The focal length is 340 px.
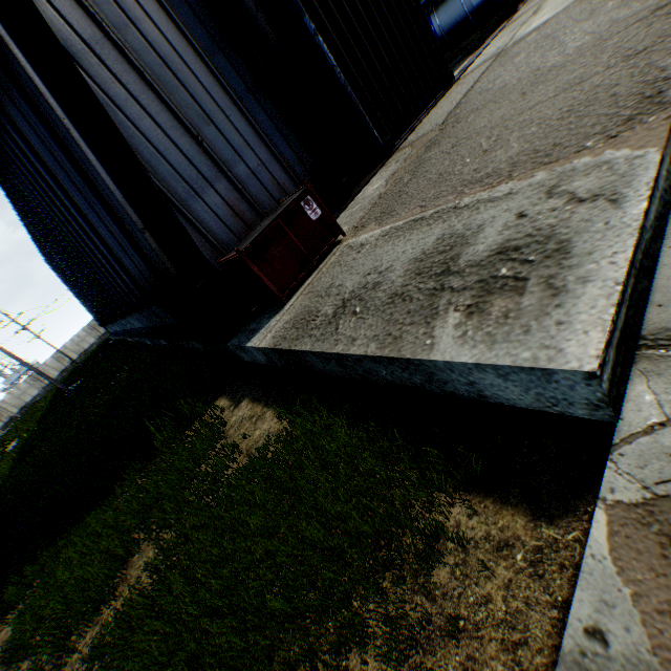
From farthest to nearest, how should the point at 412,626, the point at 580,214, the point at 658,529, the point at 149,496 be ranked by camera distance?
the point at 149,496, the point at 580,214, the point at 412,626, the point at 658,529

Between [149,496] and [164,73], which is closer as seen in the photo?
[149,496]

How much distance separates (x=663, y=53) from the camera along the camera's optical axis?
3701 millimetres

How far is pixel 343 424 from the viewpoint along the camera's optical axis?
3.64 metres

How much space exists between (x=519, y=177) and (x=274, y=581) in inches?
188

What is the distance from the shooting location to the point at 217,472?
15.1 ft

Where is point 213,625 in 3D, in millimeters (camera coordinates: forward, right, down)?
(2646, -963, 2287)

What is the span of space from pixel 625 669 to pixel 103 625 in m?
5.23

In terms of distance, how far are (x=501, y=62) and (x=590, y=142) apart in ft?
25.2

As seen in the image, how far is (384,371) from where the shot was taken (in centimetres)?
333

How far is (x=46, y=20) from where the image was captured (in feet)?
17.2

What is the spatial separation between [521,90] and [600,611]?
295 inches

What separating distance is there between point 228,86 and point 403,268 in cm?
603

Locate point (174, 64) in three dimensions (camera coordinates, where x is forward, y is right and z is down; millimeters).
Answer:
(6328, -3036, -5112)

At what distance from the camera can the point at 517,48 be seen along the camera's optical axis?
8703 mm

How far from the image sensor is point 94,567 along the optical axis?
4594 millimetres

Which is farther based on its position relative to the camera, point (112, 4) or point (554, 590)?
point (112, 4)

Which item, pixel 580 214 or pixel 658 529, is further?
pixel 580 214

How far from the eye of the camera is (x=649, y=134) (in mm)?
2875

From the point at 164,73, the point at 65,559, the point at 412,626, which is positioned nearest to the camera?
the point at 412,626

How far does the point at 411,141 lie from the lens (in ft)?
29.6

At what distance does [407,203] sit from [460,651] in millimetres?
5475

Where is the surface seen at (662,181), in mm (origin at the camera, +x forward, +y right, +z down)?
(2666, 2595, -1221)
